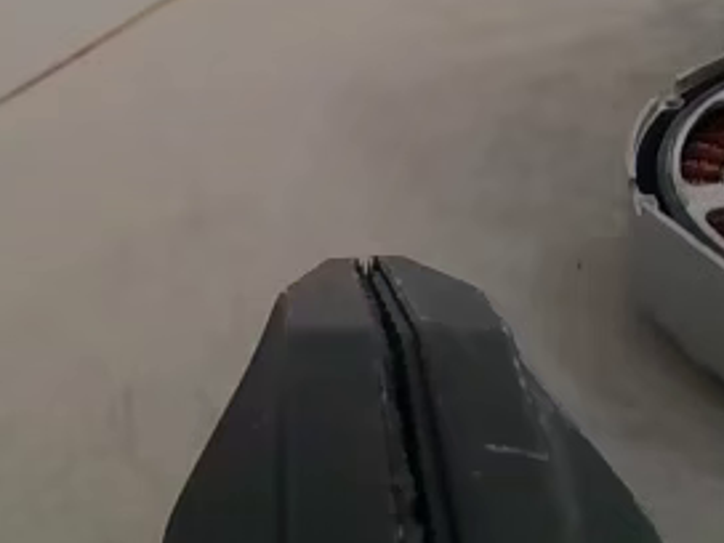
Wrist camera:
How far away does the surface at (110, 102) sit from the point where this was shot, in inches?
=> 10.9 in
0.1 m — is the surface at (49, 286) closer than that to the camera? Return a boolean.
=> False
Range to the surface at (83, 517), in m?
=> 0.164 m
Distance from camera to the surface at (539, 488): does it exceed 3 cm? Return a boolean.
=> True
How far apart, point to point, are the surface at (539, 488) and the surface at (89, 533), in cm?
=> 11.3 cm
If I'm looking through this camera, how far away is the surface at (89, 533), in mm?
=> 161 mm
